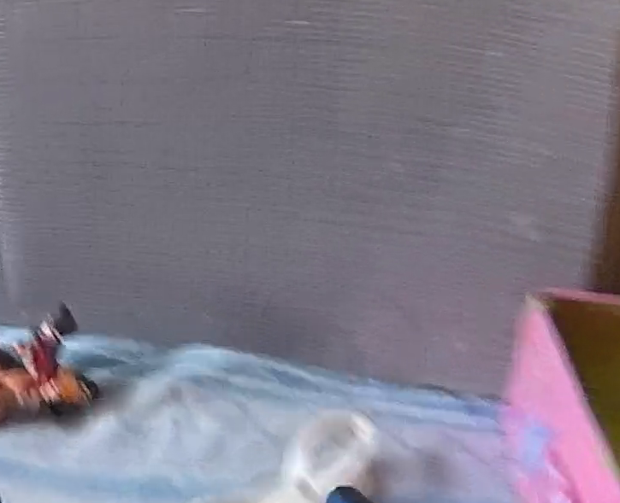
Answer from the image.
Given pixel x=310, y=272 and pixel x=588, y=429, return the one farther from the camera.
=> Pixel x=310, y=272
From the camera, how far is pixel x=227, y=7? Round it.
=> Approximately 0.31 m
distance from camera to pixel x=460, y=333? Round it.
=> Approximately 0.35 m
pixel x=392, y=483 vs pixel x=587, y=318, which is further away
=> Pixel x=587, y=318
Now find how far pixel x=460, y=333 is from pixel x=227, y=7. Round it.
=> Approximately 0.21 m
Tell me how far it is between pixel x=310, y=272 and pixel x=392, y=483. Round it.
=> Approximately 0.13 m
Estimate the true distance between pixel x=588, y=429 and pixel x=587, y=318. Round it.
=> Approximately 0.14 m
Give me the range from the camera to pixel x=573, y=97. Round it.
=> Approximately 0.31 m
